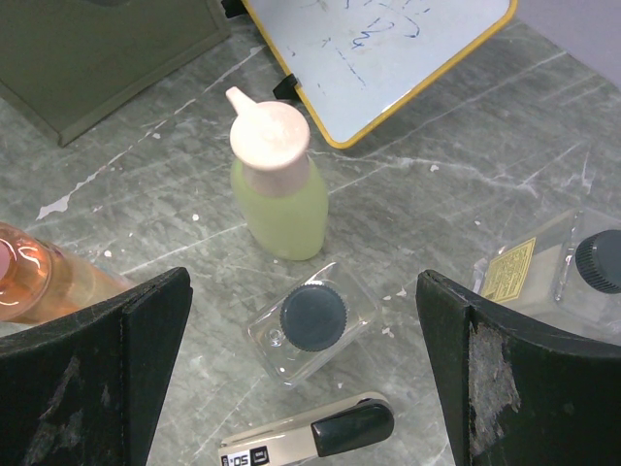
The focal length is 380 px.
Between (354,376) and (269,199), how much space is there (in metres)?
0.20

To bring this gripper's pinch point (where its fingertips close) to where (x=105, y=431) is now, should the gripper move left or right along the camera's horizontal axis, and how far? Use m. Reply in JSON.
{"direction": "left", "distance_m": 0.046}

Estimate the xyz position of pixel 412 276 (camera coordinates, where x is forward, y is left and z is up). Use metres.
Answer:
(0.389, -0.097, -0.047)

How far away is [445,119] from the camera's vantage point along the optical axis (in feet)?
1.47

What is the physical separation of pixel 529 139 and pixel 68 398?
49.4 cm

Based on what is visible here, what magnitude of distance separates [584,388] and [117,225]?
423 millimetres

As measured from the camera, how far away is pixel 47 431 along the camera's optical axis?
0.228ft

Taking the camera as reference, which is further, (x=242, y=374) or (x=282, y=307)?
(x=242, y=374)

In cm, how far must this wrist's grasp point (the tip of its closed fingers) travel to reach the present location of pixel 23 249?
17.5

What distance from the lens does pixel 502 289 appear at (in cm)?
29.7

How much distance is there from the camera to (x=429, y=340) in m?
0.14

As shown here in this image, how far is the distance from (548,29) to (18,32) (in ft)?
1.93

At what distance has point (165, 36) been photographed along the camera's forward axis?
0.43 meters

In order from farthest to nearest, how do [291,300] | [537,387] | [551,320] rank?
[551,320], [291,300], [537,387]

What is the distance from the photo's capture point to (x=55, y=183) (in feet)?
1.35

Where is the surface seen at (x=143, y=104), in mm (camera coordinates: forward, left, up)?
(446, 205, 148)

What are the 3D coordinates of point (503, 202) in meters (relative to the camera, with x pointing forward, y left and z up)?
(0.418, -0.204, 0.031)

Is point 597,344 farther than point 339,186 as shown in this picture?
No

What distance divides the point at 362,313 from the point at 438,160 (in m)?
0.27

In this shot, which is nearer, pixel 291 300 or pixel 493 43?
pixel 291 300

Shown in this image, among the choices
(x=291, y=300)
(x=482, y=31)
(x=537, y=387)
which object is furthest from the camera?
(x=482, y=31)

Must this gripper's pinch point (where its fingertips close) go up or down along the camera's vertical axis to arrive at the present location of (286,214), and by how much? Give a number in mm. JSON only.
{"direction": "up", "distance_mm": 29}

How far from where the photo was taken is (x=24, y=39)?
0.34m

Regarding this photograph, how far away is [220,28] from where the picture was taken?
0.47 metres

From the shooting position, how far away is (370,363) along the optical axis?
1.187 feet

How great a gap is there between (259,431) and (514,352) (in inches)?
12.11

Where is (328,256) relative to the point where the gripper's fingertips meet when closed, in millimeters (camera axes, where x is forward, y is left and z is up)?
(244, -14, -10)
